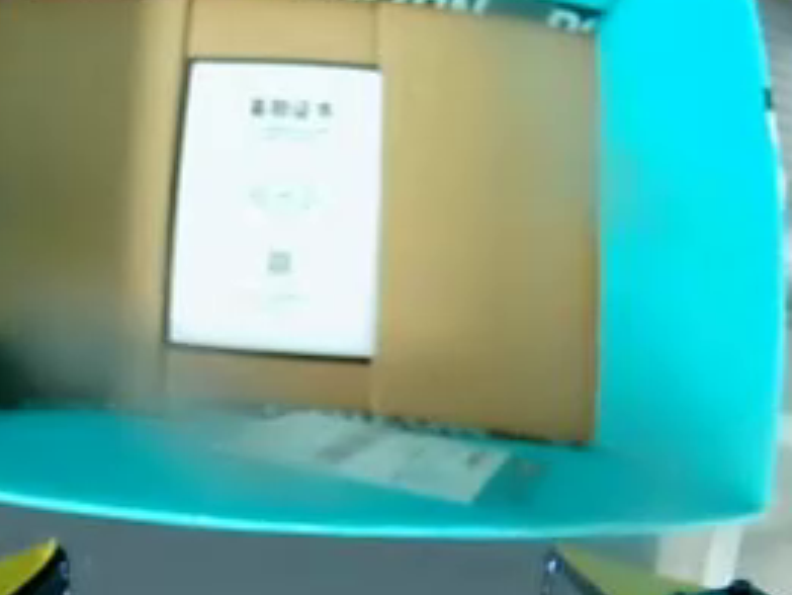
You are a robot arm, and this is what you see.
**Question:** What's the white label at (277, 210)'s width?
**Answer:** approx. 11.3 cm

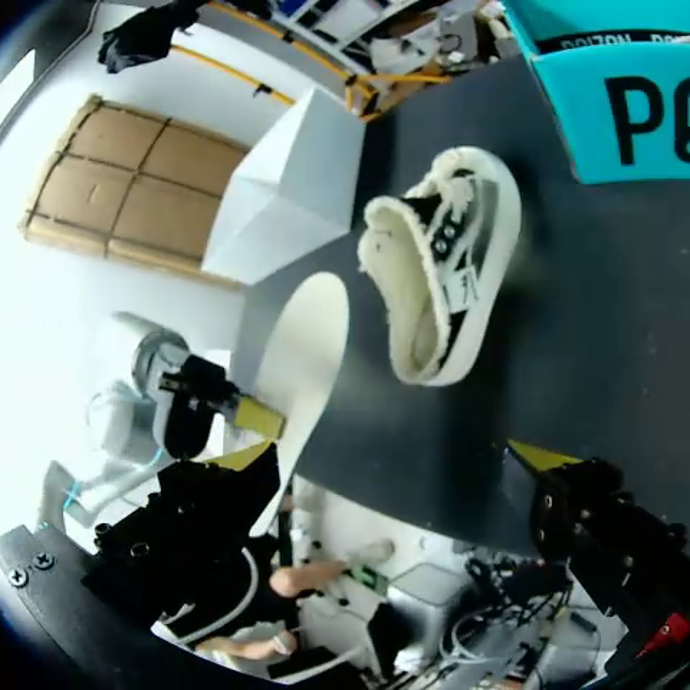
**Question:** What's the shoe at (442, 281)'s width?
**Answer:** approx. 13.9 cm

